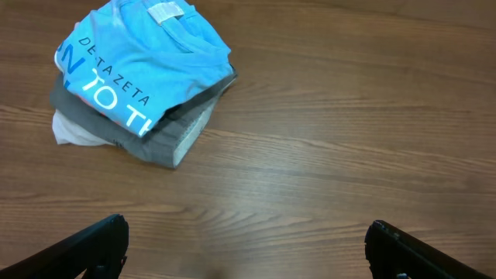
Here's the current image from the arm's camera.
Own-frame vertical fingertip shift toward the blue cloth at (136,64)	Up.
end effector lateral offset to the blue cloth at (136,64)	16.0 cm left.
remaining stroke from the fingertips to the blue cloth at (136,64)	29.7 cm.
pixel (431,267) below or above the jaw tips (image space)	Below.
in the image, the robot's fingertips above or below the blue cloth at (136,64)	Below.
